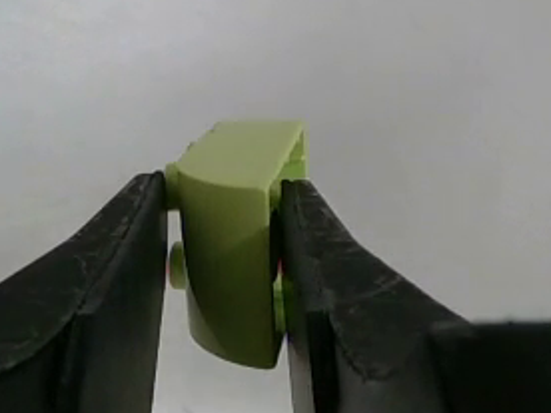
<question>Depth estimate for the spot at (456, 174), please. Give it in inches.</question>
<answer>16.3 in.</answer>
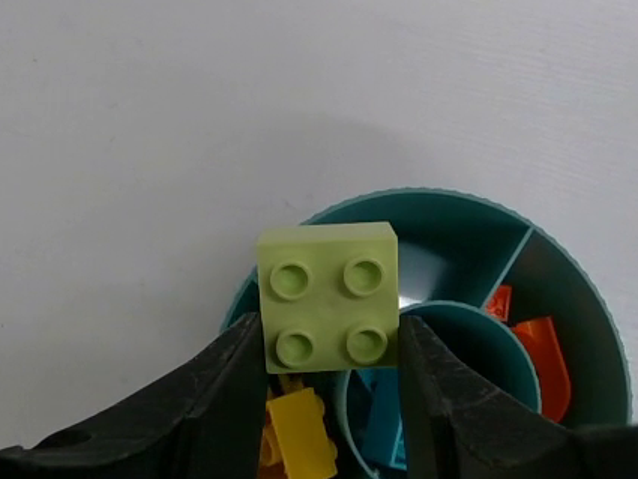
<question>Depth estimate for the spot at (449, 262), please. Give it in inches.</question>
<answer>10.9 in.</answer>
